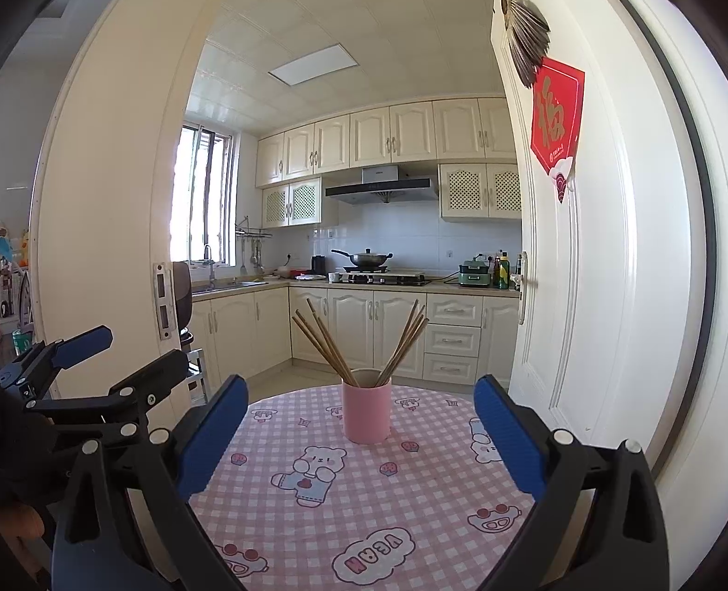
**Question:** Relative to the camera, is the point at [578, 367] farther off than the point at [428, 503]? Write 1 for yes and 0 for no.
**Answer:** 1

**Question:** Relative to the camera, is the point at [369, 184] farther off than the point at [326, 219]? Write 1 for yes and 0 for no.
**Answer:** 0

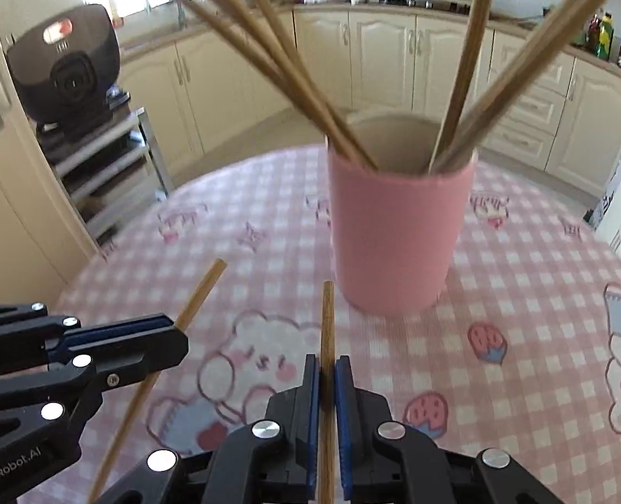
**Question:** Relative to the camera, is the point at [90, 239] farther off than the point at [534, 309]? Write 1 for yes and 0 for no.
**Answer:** 1

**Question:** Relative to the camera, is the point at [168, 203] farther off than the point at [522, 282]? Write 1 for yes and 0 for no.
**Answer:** 1

